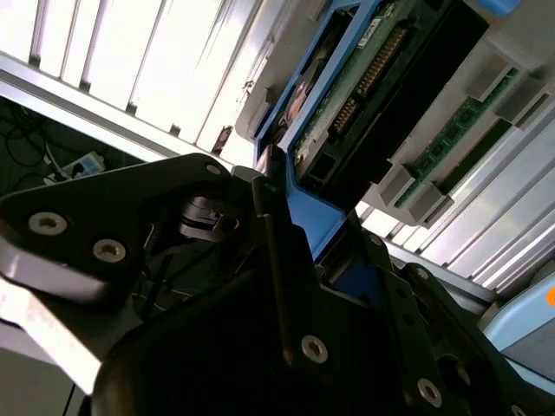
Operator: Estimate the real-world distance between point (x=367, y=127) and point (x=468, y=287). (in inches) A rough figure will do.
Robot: About 14 in
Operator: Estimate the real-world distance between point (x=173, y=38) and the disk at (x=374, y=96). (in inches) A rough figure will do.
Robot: About 8 in
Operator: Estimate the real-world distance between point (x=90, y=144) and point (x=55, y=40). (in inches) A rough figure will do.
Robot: About 41 in
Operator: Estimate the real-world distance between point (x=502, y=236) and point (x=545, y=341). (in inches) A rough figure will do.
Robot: About 6 in
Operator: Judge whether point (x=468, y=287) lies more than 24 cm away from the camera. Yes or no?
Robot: Yes
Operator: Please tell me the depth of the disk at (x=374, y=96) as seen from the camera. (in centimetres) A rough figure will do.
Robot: About 12 cm
